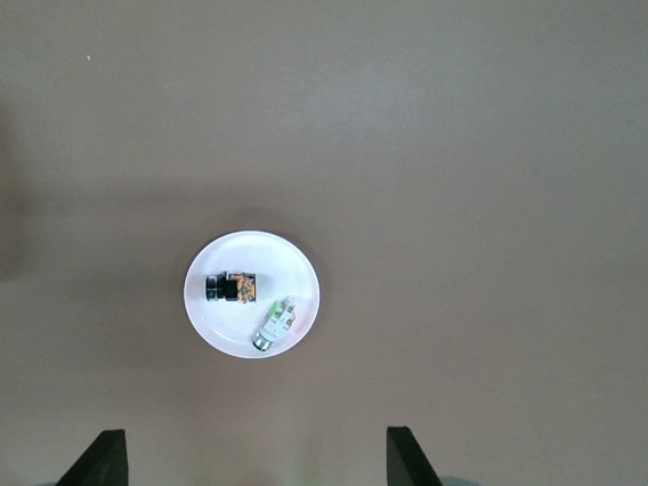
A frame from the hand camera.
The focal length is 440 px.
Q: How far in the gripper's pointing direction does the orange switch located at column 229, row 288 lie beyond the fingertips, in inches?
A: 16.8
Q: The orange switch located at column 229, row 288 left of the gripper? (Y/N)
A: Y
